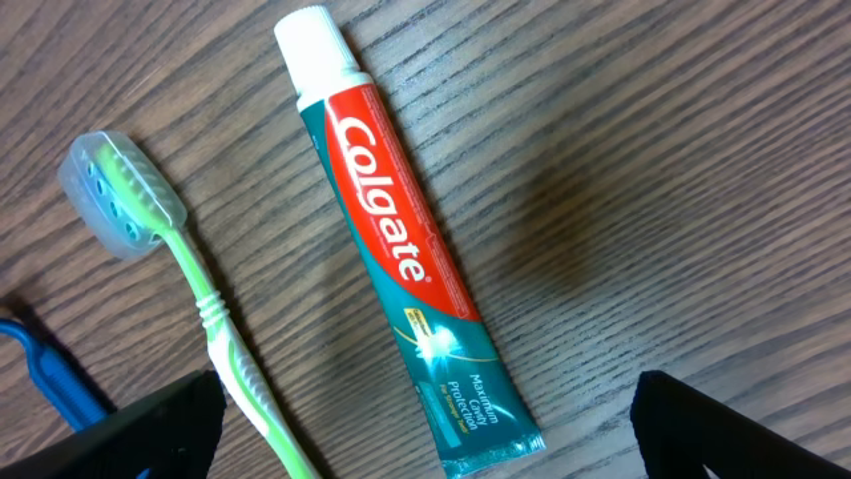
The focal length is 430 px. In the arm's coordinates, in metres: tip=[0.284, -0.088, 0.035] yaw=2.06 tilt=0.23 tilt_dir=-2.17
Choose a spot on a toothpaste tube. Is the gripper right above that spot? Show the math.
Toothpaste tube: pixel (486, 431)
Going straight down, the gripper lands at: (433, 336)
Gap right in the image ≈ 0.016 m
Gap up in the image ≈ -0.034 m
Image right, in the arm's axes = (cos(yaw), sin(yaw)) = (cos(2.06), sin(2.06)) = (-0.470, 0.883)
Image up, in the arm's axes = (-sin(yaw), cos(yaw)) = (-0.883, -0.470)
Move = gap right × image right + gap up × image up = 0.016 × (-0.470, 0.883) + (-0.034) × (-0.883, -0.470) = (0.023, 0.030) m
New position = tip + move = (0.284, -0.088) + (0.023, 0.030) = (0.307, -0.058) m
Length of the move = √(0.023² + 0.030²) = 0.038 m
Lined up (within 0.02 m)? 0.038 ≥ 0.02, so no
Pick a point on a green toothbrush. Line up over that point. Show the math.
Green toothbrush: pixel (125, 200)
Going straight down, the gripper lands at: (433, 336)
Gap right in the image ≈ -0.094 m
Gap up in the image ≈ 0.036 m
Image right, in the arm's axes = (cos(yaw), sin(yaw)) = (cos(2.06), sin(2.06)) = (-0.470, 0.883)
Image up, in the arm's axes = (-sin(yaw), cos(yaw)) = (-0.883, -0.470)
Move = gap right × image right + gap up × image up = -0.094 × (-0.470, 0.883) + 0.036 × (-0.883, -0.470) = (0.012, -0.100) m
New position = tip + move = (0.284, -0.088) + (0.012, -0.100) = (0.296, -0.188) m
Length of the move = √(0.012² + (-0.100)²) = 0.101 m
Lined up to begin with (within 0.02 m)? 0.101 ≥ 0.02, so no
